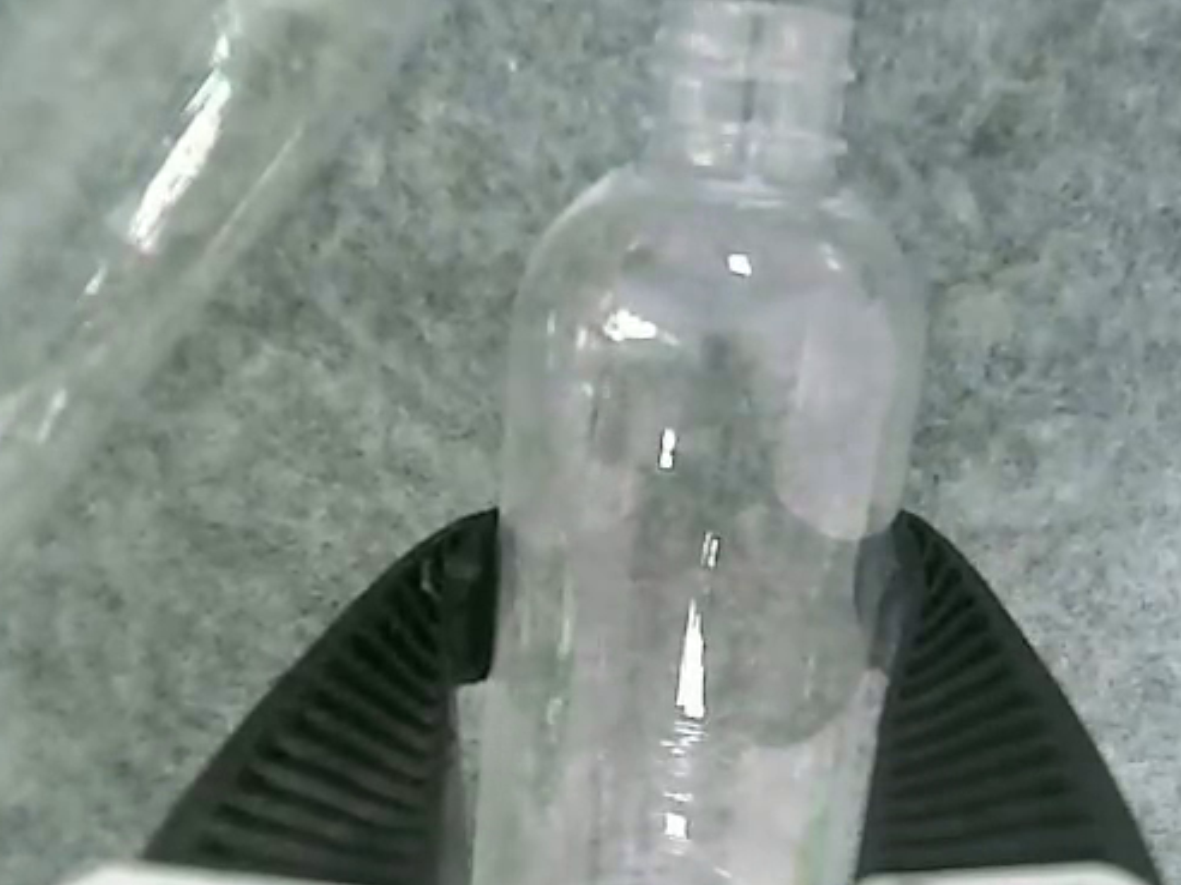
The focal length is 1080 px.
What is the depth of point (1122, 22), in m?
0.125
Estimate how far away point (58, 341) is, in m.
0.116
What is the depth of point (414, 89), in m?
0.114
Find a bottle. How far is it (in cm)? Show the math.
Pixel: (718, 360)
Endpoints: (506, 470), (899, 498)
Size in the image = √((899 - 506)² + (498 - 470)²) = 394 px
True size ≈ 4.6 cm
Depth = focal length · true size / size in the image = 1080 · 4.6 / 394 = 12.6 cm
